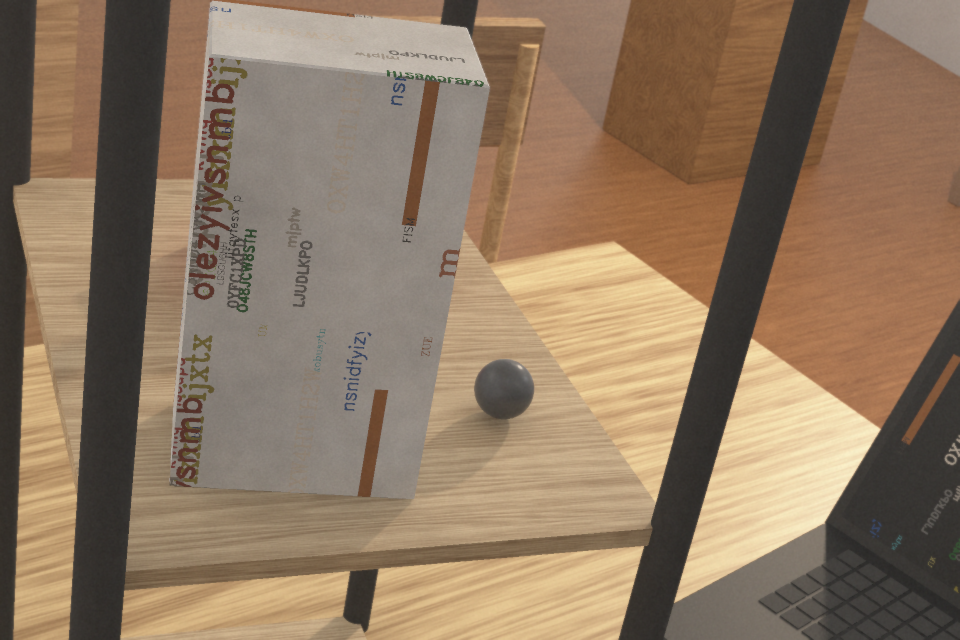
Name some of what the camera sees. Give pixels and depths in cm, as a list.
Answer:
- box (321,248): 55.2 cm

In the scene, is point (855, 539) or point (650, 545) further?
point (855, 539)

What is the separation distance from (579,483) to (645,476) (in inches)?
23.90

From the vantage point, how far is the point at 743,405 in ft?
4.472

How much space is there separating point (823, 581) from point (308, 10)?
28.09 inches

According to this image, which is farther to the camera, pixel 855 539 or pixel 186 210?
pixel 855 539

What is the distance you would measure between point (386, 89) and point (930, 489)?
76.3 centimetres

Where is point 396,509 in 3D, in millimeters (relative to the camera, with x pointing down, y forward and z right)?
(72, 606, -32)

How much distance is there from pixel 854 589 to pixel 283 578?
0.408 m

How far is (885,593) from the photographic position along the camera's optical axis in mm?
1136

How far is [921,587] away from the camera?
115.2 centimetres

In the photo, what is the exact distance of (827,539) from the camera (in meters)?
1.185

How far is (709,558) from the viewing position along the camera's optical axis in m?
1.160

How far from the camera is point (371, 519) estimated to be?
59.8 cm

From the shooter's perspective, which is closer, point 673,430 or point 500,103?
point 673,430

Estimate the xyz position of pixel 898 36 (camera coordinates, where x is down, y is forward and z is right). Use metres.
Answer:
(-0.954, 5.328, 1.408)

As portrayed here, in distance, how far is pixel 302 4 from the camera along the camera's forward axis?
460.5 centimetres

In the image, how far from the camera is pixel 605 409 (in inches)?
51.90
